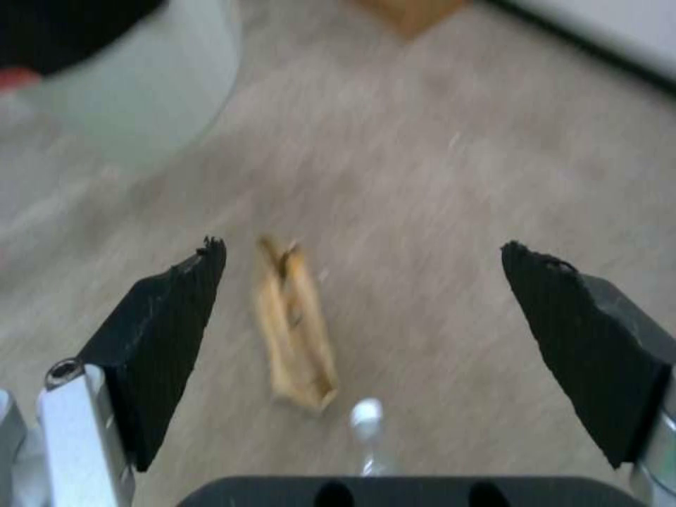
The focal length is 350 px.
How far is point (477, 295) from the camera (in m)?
0.525
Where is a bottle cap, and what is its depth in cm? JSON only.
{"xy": [367, 415], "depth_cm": 41.9}
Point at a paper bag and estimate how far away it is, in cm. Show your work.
Location: (294, 329)
Edge pixels: (260, 330), (323, 316)
Apparent size = √((323 − 260)² + (330 − 316)²) = 65 px
Real size ≈ 8.7 cm
Distance from the camera = focal length × real size ÷ apparent size = 350 × 8.7 ÷ 65 = 46.8 cm
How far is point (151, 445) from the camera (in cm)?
7.8
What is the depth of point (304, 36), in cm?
87.4
